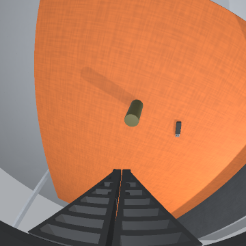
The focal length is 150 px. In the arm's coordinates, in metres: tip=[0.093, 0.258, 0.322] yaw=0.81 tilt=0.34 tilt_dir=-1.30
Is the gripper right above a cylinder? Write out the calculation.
Cylinder: at (134, 113)
Spot straight below the gripper: (150, 76)
Offset right in the image ≈ -0.028 m
Offset up in the image ≈ -0.067 m
Image right, in the arm's axes = (cos(yaw), sin(yaw)) = (cos(0.81), sin(0.81)) = (0.689, 0.724)
Image up, in the arm's axes = (-sin(yaw), cos(yaw)) = (-0.724, 0.689)
Move = offset right * image right + offset up * image up = -0.028 * (0.689, 0.724) + (-0.067) * (-0.724, 0.689) = (0.029, -0.066) m
Goal = tip + move = (0.093, 0.258) + (0.029, -0.066) = (0.122, 0.192) m
Length of the move = sqrt(0.029^2 + (-0.066)^2) = 0.072 m
Lined up (within 0.02 m)? 0.072 >= 0.02, so no
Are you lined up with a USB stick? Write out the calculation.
USB stick: at (177, 128)
Spot straight below the gripper: (150, 76)
Offset right in the image ≈ 0.086 m
Offset up in the image ≈ -0.143 m
Image right, in the arm's axes = (cos(yaw), sin(yaw)) = (cos(0.81), sin(0.81)) = (0.689, 0.724)
Image up, in the arm's axes = (-sin(yaw), cos(yaw)) = (-0.724, 0.689)
Move = offset right * image right + offset up * image up = 0.086 * (0.689, 0.724) + (-0.143) * (-0.724, 0.689) = (0.163, -0.036) m
Goal = tip + move = (0.093, 0.258) + (0.163, -0.036) = (0.256, 0.222) m
Length of the move = sqrt(0.163^2 + (-0.036)^2) = 0.167 m
Lined up (within 0.02 m)? 0.167 >= 0.02, so no
